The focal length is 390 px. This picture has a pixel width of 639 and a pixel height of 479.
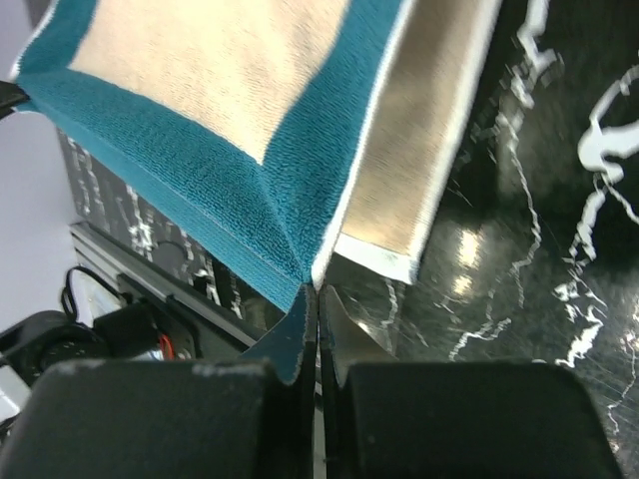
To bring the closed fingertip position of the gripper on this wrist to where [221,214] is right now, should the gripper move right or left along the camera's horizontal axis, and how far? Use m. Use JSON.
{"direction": "left", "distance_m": 0.045}

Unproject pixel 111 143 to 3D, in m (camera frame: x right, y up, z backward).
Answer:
(-0.131, 0.062, -0.239)

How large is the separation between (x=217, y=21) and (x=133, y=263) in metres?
0.364

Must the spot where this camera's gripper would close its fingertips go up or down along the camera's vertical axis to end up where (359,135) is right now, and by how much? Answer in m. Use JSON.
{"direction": "up", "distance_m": 0.063}

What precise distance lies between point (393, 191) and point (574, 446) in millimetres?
175

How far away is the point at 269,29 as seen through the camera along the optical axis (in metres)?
0.205

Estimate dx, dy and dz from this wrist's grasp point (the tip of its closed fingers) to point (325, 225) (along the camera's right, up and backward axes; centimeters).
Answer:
(0.3, 2.7, -0.1)

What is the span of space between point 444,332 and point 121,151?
213mm

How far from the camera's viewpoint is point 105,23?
293 mm

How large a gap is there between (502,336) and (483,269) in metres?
0.034

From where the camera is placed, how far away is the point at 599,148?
13.9 centimetres

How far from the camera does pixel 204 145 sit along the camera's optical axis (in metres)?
0.213

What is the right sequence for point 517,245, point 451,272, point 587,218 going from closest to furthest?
point 587,218, point 517,245, point 451,272

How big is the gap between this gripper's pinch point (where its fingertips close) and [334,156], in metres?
0.057

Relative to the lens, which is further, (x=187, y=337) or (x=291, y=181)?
(x=187, y=337)

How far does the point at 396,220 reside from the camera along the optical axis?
20.3cm

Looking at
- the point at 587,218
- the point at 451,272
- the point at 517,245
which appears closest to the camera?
the point at 587,218

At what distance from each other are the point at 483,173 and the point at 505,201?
1.5 centimetres

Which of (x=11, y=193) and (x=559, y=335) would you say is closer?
(x=559, y=335)

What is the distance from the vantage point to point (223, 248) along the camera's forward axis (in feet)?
0.597

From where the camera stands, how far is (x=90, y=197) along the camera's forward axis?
1.790ft

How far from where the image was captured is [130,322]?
17.57 inches

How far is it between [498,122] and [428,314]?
103mm

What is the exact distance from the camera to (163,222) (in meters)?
0.405

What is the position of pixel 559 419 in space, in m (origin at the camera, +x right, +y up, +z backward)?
(0.019, -0.014, -0.031)

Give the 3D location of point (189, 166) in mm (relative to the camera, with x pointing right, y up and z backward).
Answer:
(-70, 41, -205)

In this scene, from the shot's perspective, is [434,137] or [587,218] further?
[434,137]
